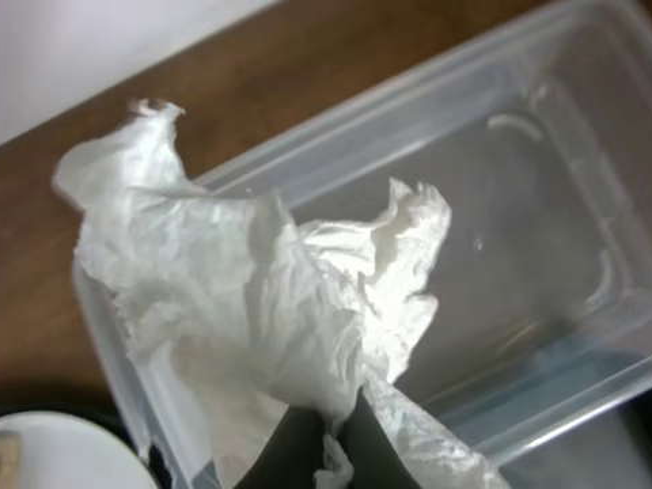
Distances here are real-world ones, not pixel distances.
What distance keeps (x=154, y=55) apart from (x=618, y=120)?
32.6cm

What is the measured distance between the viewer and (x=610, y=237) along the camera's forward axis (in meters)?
0.310

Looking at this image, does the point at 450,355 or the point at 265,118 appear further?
the point at 265,118

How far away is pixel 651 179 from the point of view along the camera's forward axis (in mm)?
272

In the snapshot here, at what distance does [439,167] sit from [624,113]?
115 mm

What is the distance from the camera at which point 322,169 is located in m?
0.290

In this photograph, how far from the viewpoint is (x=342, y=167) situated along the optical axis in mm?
302

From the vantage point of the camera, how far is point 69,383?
1.048 feet

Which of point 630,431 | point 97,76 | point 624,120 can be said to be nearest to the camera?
point 624,120

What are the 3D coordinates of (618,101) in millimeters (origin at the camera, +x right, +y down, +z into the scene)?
(176, -86, 262)

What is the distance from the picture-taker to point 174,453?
0.219m

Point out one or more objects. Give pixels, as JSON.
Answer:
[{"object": "crumpled white napkin", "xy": [253, 299]}, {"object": "clear tub", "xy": [550, 245]}]

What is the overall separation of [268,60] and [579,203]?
254 millimetres

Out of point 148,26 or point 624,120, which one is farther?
point 148,26

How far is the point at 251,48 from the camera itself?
341mm

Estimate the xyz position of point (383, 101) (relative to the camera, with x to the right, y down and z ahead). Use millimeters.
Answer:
(30, -75, 231)

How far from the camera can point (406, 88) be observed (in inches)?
9.09

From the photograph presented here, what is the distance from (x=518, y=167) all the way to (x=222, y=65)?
0.236 metres
